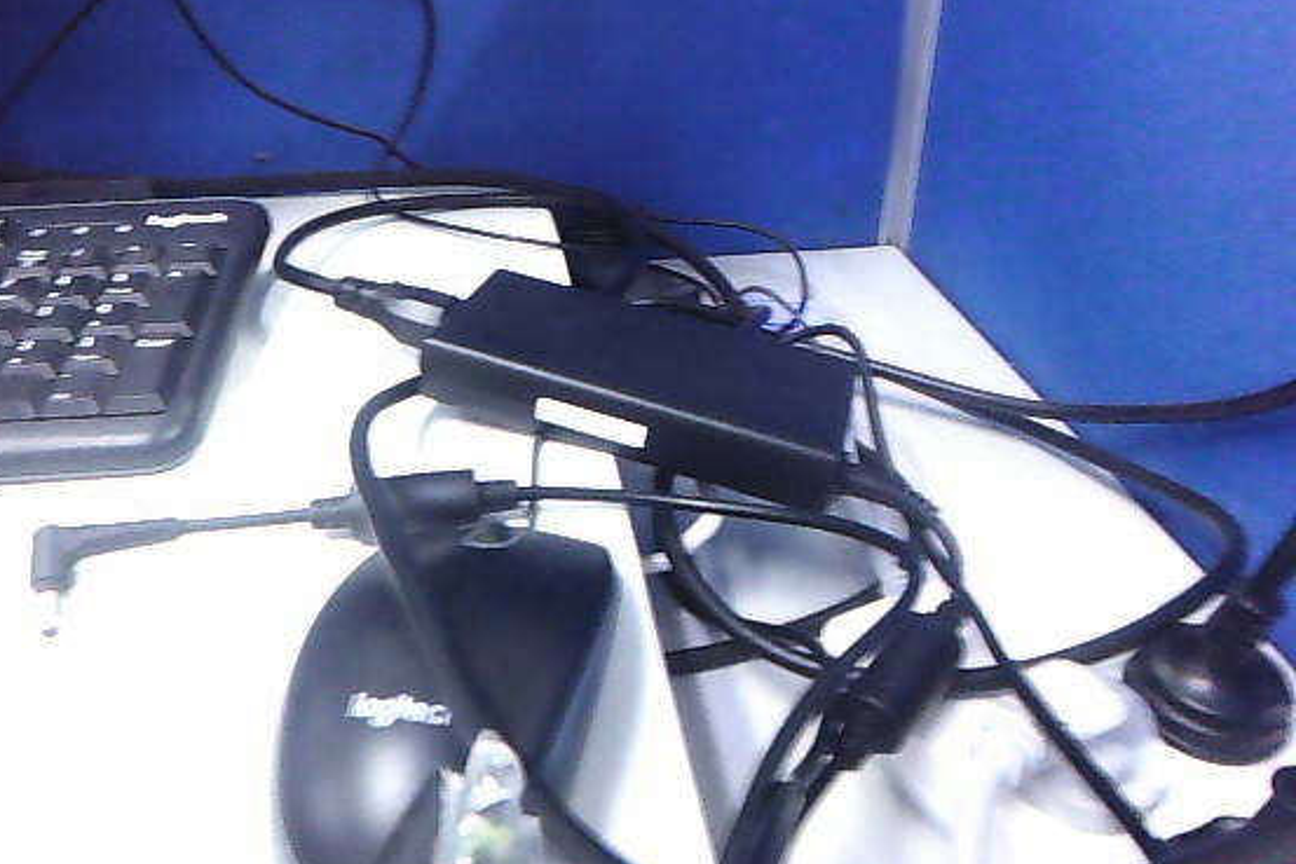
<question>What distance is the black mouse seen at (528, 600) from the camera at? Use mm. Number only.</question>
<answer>217</answer>
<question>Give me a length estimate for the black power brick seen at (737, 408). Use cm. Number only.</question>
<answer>12.8</answer>
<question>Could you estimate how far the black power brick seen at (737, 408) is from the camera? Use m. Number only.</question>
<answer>0.314</answer>
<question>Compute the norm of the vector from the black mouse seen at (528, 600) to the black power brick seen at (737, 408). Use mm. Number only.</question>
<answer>119</answer>
